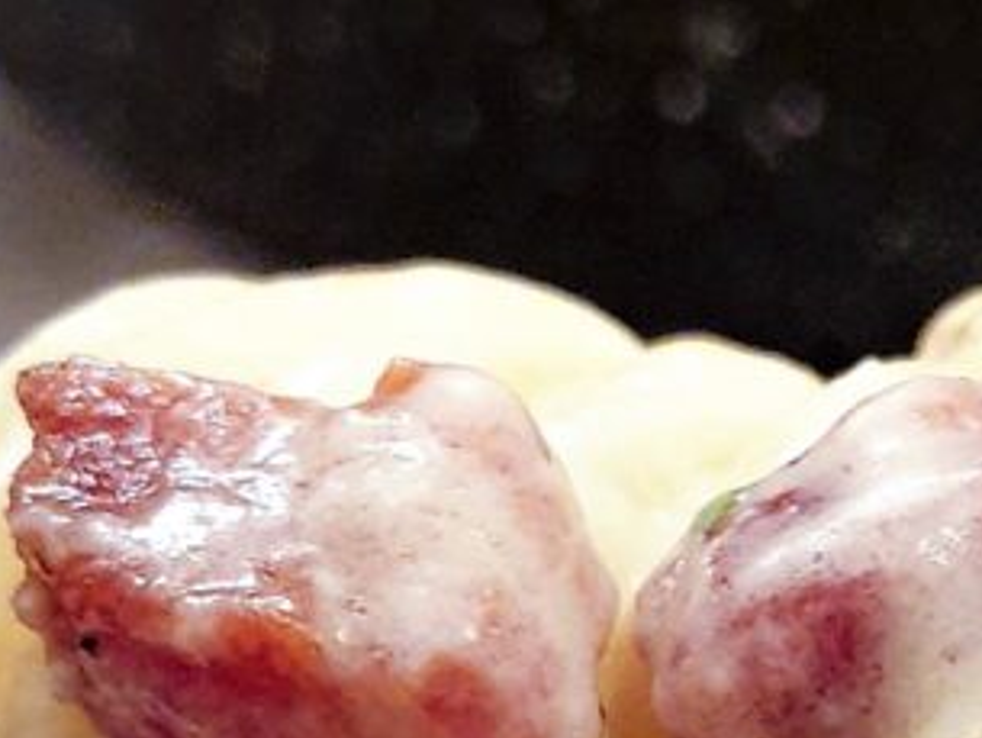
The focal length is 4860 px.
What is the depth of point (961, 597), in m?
0.160
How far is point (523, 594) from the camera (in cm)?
15.9
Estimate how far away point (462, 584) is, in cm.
15.7
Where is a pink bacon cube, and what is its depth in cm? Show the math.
Pixel: (310, 584)
Endpoints: (8, 494), (594, 671)
Span in pixels = sqrt((594 - 8)^2 + (671 - 494)^2) = 612 px
Physical span: about 2.0 cm
Distance from the camera = focal length * physical span / span in pixels = 4860 * 2.0 / 612 = 15.9 cm
